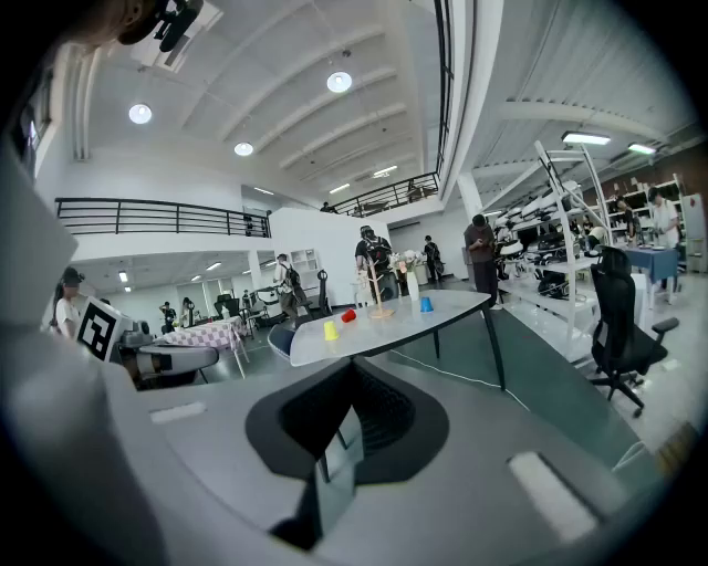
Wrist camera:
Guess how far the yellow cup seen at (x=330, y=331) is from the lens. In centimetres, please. approx. 78cm
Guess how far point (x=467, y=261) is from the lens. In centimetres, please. approx. 503cm
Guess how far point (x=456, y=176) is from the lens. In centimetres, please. approx. 267cm
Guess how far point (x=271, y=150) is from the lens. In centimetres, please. approx. 527cm
